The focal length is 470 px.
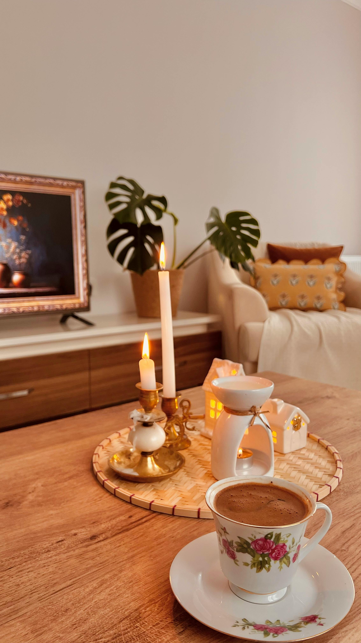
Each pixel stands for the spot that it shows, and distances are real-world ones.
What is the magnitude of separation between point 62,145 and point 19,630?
2.22 meters

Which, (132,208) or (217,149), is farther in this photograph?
(217,149)

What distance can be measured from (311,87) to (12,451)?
12.1ft

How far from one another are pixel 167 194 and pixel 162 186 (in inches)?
2.0

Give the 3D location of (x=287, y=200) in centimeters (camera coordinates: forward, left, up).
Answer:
(349, -80, 91)

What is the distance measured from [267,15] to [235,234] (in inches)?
73.5

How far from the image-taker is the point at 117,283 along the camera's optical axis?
2.57 meters

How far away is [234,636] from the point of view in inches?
14.6

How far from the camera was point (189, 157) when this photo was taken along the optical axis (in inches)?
111

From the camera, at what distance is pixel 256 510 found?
43 centimetres

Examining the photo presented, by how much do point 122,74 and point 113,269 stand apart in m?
1.01

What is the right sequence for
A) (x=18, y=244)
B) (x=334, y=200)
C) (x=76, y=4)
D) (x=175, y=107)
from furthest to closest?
(x=334, y=200) → (x=175, y=107) → (x=76, y=4) → (x=18, y=244)

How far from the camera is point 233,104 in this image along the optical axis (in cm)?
302

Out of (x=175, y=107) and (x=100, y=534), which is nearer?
(x=100, y=534)

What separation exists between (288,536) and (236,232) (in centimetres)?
209

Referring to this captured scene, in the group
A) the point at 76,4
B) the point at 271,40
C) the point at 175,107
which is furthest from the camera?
the point at 271,40

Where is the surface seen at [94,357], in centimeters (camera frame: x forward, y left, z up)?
(196, 36, -15)

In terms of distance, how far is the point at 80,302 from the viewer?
208 cm

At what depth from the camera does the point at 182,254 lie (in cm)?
290

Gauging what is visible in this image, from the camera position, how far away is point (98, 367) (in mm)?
1979

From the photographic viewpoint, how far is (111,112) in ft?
7.95

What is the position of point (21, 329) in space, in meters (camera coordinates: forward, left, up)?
(1.97, 0.67, -0.04)
